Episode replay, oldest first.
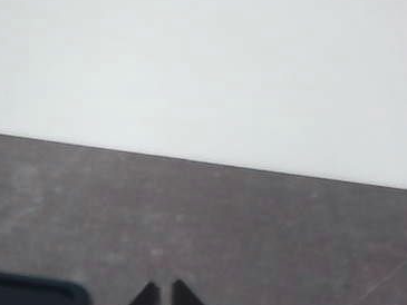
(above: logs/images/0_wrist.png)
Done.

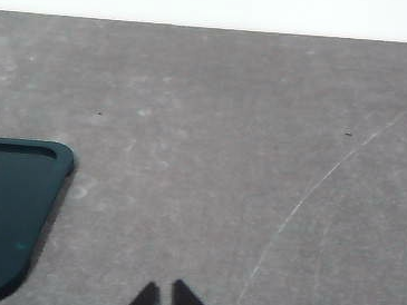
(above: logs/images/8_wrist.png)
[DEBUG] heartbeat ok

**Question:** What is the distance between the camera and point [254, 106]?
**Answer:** It's 49.6 cm away.

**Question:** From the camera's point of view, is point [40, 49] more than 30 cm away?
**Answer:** yes

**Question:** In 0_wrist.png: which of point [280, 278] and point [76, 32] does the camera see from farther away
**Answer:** Point [76, 32], it's more distant.

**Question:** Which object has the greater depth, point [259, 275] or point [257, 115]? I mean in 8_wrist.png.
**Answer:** Point [257, 115] is further away.

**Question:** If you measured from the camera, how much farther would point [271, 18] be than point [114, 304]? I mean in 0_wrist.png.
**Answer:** I'd say 26.3 cm.

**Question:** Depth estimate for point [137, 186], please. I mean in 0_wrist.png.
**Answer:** Roughly 63.5 cm.

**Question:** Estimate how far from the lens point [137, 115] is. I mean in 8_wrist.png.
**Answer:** Roughly 45.6 cm from the viewpoint.

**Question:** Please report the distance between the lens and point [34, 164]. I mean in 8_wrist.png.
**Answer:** Estimated at 36.5 cm.

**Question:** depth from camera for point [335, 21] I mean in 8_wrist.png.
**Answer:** 68.7 cm from the camera.

